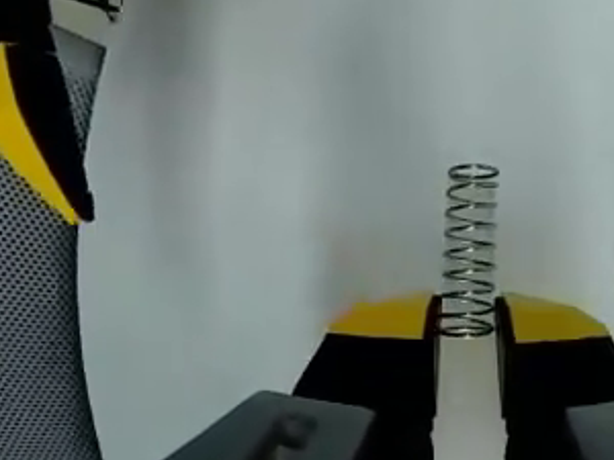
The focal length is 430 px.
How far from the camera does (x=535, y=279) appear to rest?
0.423ft

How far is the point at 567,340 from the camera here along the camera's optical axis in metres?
0.081

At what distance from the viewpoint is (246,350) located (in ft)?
0.527

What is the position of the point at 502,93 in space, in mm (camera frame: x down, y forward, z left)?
(-48, 137, -69)

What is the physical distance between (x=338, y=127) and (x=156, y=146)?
0.277 feet

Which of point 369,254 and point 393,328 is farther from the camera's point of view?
point 369,254

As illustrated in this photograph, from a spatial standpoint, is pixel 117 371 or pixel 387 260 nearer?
pixel 387 260

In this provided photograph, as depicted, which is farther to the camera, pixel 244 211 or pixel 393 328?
pixel 244 211

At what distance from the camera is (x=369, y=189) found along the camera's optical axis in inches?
5.93

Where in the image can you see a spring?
[473, 227]

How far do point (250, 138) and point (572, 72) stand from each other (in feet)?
0.414

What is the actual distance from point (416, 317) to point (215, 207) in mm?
95

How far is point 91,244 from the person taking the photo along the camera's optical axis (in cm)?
19.3

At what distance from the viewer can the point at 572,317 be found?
88mm

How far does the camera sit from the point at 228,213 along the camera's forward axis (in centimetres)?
16.8

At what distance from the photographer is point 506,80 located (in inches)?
5.39

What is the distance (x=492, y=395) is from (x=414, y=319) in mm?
54

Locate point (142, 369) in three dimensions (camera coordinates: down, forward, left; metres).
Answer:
(0.063, 0.176, 0.076)
